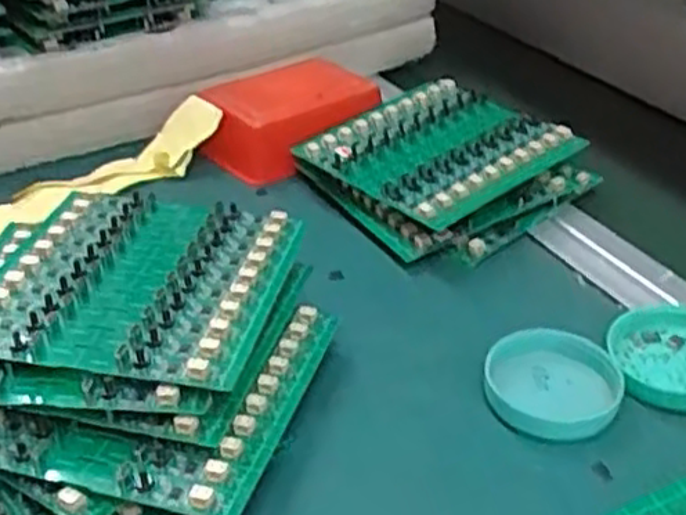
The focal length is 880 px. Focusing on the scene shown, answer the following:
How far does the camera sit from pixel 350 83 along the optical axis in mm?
660

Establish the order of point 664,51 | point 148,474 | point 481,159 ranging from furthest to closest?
point 664,51, point 481,159, point 148,474

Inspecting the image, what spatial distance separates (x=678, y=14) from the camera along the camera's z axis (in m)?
0.849

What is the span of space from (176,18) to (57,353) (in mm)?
361

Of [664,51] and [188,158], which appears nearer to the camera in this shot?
[188,158]

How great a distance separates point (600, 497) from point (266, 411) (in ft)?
0.489

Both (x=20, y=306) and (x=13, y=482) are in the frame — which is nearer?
(x=13, y=482)

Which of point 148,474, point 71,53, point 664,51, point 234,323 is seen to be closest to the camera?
point 148,474

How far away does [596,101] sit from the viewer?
0.715m

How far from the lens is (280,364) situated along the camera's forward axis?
16.03 inches

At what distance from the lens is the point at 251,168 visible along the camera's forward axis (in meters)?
0.637

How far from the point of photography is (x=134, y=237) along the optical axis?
0.455 metres

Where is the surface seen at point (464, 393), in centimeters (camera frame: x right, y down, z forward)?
(5.9, 6.7, 42.9)

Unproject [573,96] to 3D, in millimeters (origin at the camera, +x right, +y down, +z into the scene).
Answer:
(190, -133, 720)

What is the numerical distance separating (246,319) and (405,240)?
0.162m

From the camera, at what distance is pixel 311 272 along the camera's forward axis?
47.4 centimetres

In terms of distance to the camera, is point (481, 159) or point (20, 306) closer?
point (20, 306)

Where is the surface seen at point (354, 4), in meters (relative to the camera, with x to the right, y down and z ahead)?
(0.010, -0.209, 0.728)

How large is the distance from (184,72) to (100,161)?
0.091m

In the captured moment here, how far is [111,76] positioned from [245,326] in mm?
315

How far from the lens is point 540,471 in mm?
389

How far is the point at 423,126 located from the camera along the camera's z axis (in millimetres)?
594

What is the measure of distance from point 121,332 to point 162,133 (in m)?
0.274
